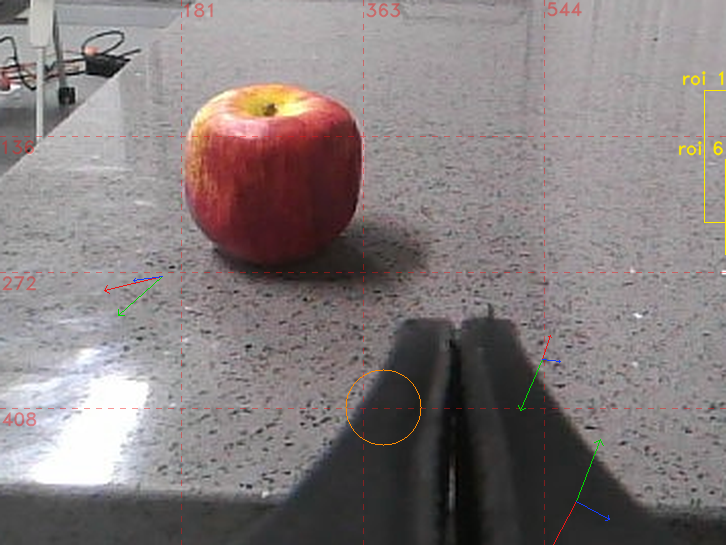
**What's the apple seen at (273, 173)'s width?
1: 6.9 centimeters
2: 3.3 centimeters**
1: 6.9 centimeters

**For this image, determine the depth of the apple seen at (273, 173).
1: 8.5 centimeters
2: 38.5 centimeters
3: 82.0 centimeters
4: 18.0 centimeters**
2: 38.5 centimeters

